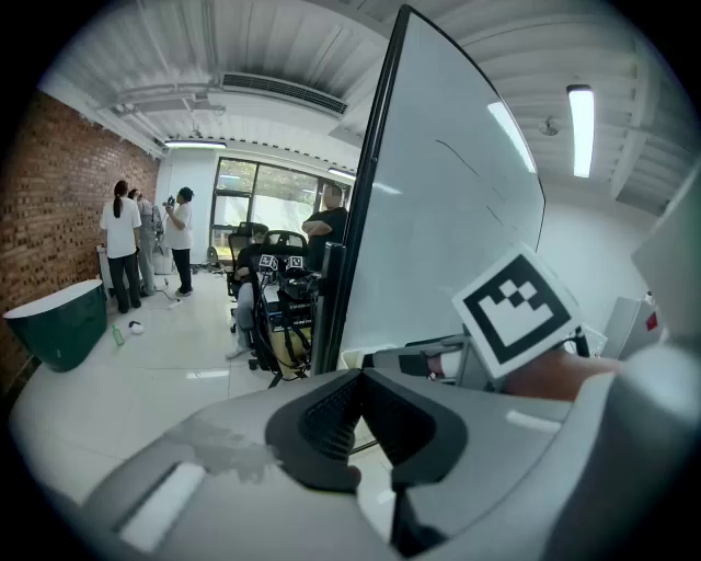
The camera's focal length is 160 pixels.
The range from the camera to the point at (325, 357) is 10 inches.
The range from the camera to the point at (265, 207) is 103 inches.
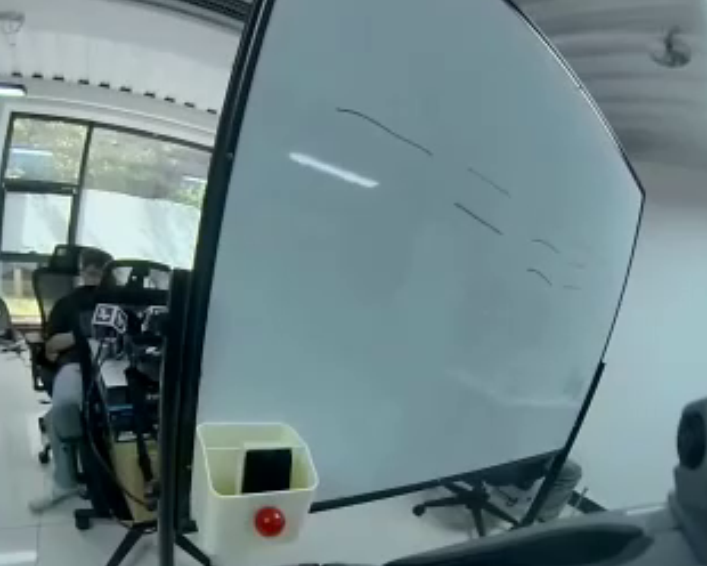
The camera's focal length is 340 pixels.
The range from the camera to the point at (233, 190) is 13 inches.
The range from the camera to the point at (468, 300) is 20 inches.
